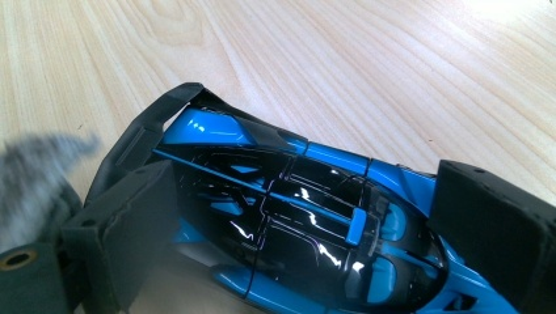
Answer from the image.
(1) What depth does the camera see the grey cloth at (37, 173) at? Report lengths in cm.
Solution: 13.6
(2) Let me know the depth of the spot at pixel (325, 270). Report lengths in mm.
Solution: 82
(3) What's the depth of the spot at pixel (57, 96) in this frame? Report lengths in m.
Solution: 0.159
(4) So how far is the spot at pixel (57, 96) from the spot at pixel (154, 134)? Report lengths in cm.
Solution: 9.9
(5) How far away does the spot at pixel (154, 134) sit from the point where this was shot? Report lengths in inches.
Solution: 4.1
